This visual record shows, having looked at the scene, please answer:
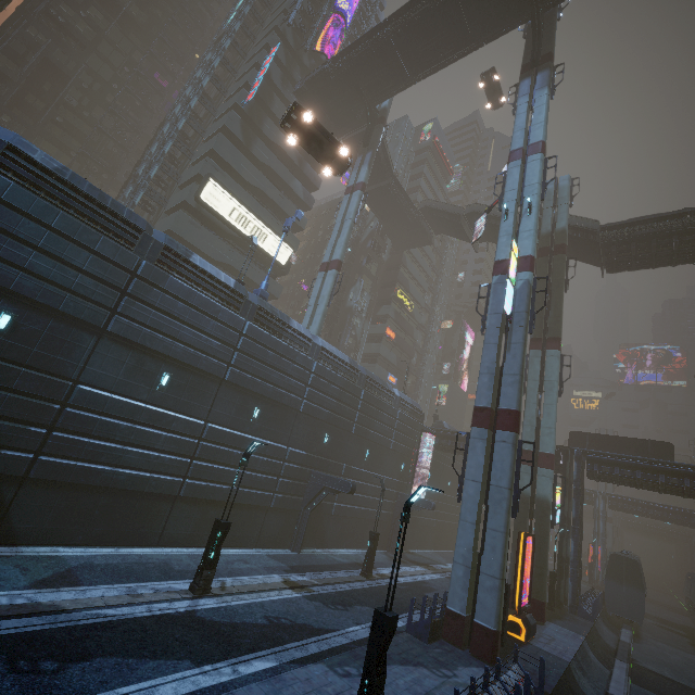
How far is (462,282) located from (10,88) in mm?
76423

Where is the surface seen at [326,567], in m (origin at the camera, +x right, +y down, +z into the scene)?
(-1.25, 12.98, 20.52)

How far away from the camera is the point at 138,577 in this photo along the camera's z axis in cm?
1277

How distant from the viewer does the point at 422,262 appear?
57.2 meters

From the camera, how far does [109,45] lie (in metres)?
48.9

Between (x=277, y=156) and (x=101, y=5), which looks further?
(x=101, y=5)

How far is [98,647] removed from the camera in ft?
27.9

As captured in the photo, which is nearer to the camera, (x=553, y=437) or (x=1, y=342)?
(x=1, y=342)

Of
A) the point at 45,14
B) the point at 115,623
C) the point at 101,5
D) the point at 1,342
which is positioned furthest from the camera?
the point at 101,5

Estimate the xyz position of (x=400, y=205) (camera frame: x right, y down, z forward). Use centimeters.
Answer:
(675, -1816, 4453)

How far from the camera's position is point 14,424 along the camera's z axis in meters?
12.5

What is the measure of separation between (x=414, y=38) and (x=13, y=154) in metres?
31.9

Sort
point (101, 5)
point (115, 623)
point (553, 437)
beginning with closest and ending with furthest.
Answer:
point (115, 623) < point (553, 437) < point (101, 5)

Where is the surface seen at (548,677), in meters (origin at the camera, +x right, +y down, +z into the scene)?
(8.08, 13.22, 13.94)

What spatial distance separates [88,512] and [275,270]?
27.7m

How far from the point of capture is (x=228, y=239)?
33531 mm

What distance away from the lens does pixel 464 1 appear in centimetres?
2714

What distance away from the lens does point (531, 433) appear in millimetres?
25516

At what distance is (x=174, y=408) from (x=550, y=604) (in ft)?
95.5

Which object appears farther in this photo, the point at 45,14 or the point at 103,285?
the point at 45,14

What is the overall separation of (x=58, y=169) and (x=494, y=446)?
22274 mm

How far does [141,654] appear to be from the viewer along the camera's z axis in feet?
28.6

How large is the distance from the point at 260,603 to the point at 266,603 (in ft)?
0.95
